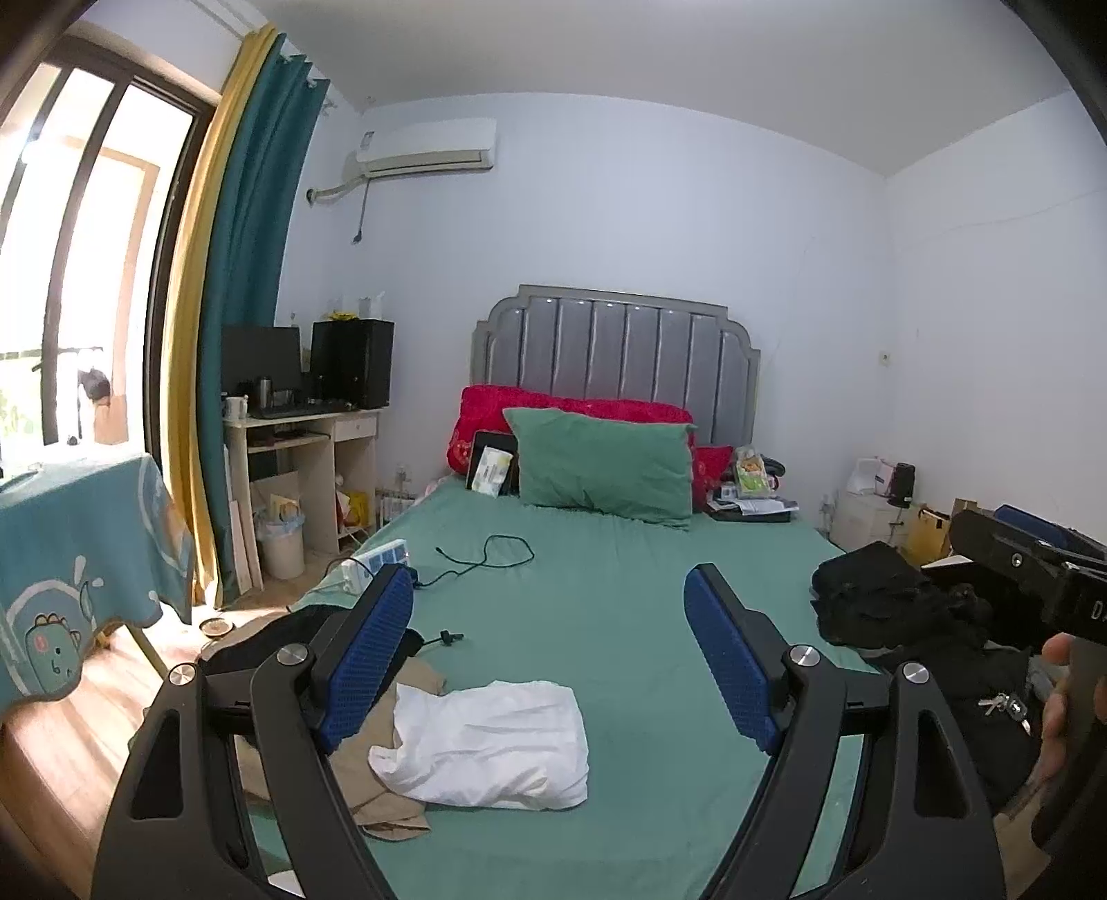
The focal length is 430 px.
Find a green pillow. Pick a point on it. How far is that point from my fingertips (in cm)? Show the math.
Where the fingertips would meet: at (547, 565), depth ≈ 13.1 cm
Green pillow: at (632, 470), depth ≈ 145.4 cm
Forward = object depth − fingertip depth = 145.4 − 13.1 = 132.3 cm
Right of the fingertips ≈ 28.8 cm
Down from the fingertips ≈ 2.2 cm
Total distance = √(forward² + right² + down²) = √(132.3² + 28.8² + 2.2²) = 135.4 cm
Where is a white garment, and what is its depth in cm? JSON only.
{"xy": [501, 745], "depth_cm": 43.0}
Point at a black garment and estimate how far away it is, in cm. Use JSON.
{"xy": [874, 604], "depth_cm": 67.2}
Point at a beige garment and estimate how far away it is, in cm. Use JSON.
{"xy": [371, 798], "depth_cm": 31.1}
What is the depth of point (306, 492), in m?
1.840
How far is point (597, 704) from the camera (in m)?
0.568
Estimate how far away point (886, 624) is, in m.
0.602
